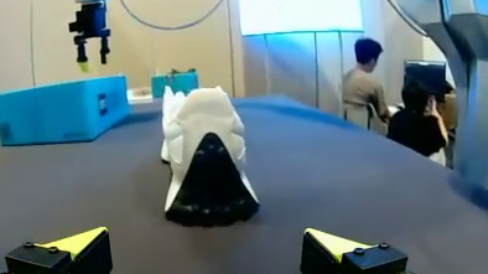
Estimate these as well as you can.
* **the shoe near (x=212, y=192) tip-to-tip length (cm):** 13
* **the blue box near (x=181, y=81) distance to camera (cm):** 189
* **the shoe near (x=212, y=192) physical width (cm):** 8
